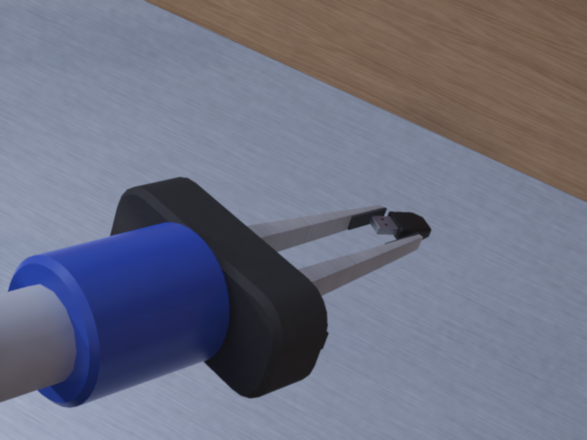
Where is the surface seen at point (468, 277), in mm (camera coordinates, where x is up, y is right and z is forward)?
(-43, 132, 940)

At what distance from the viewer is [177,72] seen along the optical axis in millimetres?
1040

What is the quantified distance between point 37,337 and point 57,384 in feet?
0.121

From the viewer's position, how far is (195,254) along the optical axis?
0.554 m

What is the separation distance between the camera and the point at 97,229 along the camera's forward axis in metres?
0.961

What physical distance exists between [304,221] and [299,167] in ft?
1.110

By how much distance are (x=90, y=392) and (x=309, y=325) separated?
4.02 inches

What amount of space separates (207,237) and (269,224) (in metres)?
0.073

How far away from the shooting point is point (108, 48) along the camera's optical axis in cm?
105.3

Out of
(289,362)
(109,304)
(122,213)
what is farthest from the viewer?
(122,213)

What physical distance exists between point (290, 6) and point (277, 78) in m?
0.864

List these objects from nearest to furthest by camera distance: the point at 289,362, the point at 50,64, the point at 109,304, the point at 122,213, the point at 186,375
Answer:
the point at 109,304, the point at 289,362, the point at 122,213, the point at 186,375, the point at 50,64

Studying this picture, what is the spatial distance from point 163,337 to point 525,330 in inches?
17.56

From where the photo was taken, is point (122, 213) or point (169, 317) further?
point (122, 213)

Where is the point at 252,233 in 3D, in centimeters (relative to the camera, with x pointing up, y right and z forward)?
(-0.6, -2.0, 58.9)

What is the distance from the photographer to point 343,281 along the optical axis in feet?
2.079

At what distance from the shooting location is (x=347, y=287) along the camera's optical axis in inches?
36.81

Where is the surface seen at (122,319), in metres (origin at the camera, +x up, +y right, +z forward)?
(-0.041, -0.071, 0.518)

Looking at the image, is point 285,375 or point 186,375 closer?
point 285,375

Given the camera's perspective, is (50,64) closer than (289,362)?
No

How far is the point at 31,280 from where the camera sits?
1.740 feet

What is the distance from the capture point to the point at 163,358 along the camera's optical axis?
0.541 meters

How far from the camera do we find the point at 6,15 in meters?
1.072
